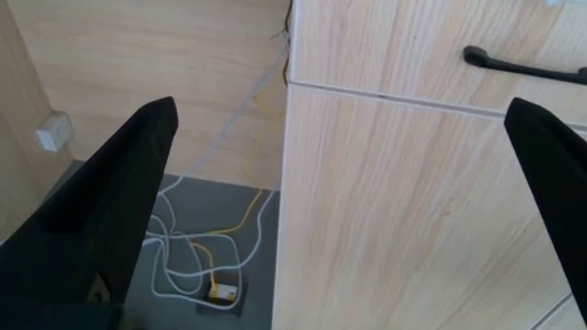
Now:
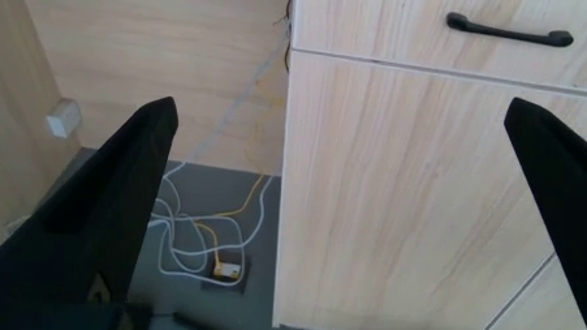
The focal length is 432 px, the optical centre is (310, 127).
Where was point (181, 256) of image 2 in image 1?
[175, 277]
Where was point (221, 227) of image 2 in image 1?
[218, 246]
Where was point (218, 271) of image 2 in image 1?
[213, 294]
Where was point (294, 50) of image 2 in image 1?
[293, 82]
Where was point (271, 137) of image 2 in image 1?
[270, 152]
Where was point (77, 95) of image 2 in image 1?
[68, 108]
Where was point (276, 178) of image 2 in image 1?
[275, 194]
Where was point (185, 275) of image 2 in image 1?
[179, 298]
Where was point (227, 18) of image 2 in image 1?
[223, 31]
